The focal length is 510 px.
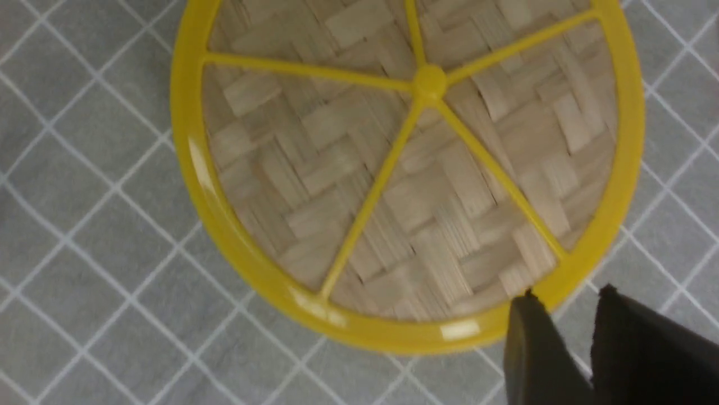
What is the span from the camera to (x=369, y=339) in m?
0.24

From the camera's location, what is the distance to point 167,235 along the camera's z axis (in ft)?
1.05

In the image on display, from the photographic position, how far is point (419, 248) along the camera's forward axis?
246mm

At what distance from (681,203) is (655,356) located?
307mm

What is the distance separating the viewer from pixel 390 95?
250mm

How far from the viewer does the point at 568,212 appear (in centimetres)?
25.1

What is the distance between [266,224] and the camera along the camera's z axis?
0.24 meters

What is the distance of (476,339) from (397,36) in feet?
0.50

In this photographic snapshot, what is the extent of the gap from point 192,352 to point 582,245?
234mm

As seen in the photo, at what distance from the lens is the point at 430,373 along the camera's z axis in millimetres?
326

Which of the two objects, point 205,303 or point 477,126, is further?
point 205,303

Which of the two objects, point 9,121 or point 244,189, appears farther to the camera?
point 9,121

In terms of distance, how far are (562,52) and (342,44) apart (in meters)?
0.11

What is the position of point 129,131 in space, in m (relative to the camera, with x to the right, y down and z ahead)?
(-0.152, -0.051, 0.324)

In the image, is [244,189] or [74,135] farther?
[74,135]

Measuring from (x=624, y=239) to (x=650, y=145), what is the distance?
66 millimetres

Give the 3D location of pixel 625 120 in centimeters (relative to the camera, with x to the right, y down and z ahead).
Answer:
(12.6, -4.5, 25.4)

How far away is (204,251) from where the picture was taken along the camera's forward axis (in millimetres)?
321

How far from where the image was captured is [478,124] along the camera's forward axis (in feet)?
0.82

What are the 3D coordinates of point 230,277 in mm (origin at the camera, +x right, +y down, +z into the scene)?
(-88, 41, 321)

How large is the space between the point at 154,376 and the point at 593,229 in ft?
0.88
